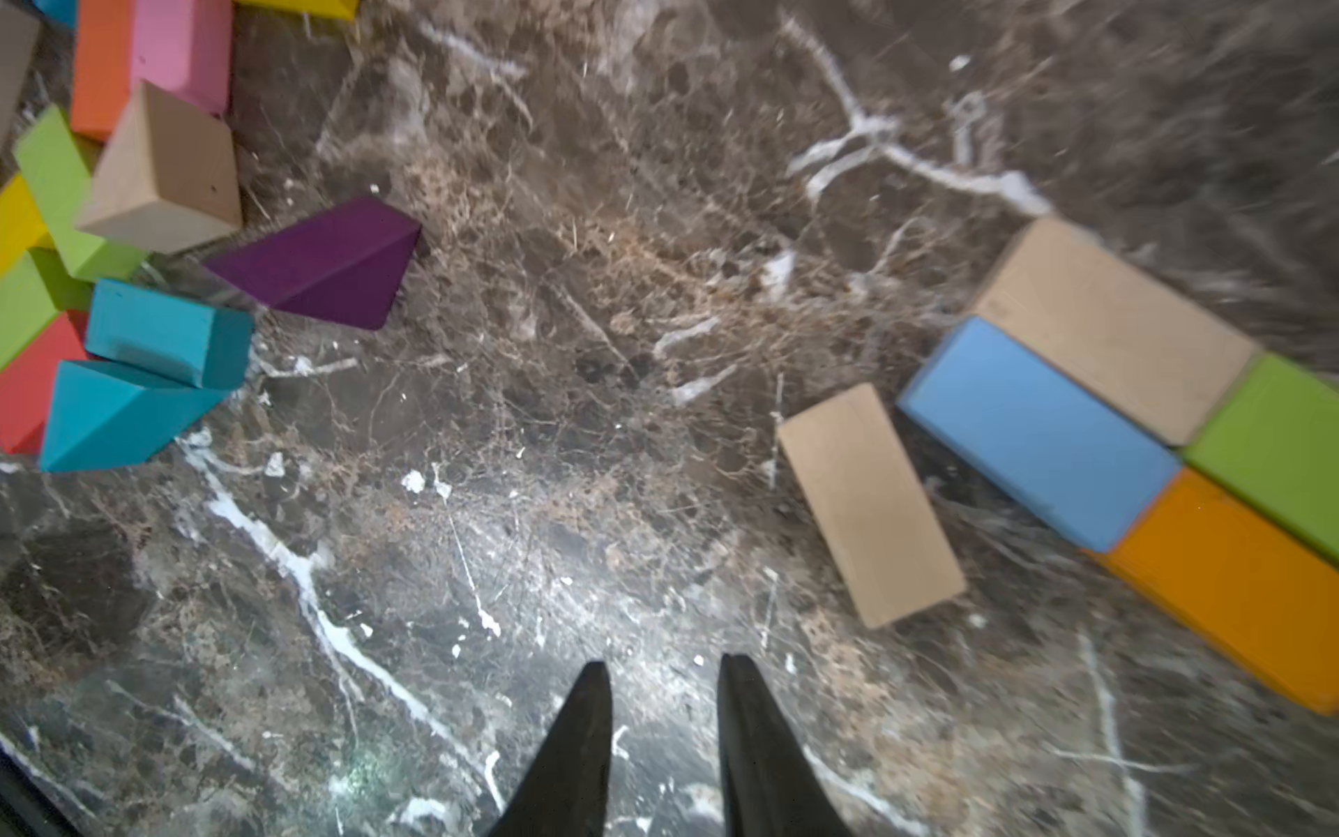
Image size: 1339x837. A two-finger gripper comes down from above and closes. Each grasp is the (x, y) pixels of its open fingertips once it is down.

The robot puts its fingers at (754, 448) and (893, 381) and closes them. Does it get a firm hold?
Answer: Yes

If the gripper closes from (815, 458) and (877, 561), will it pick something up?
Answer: No

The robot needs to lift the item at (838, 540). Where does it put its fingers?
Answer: [[782, 534], [944, 461]]

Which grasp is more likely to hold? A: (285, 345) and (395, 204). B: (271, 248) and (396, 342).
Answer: B

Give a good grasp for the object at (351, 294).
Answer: [[278, 200], [419, 324]]

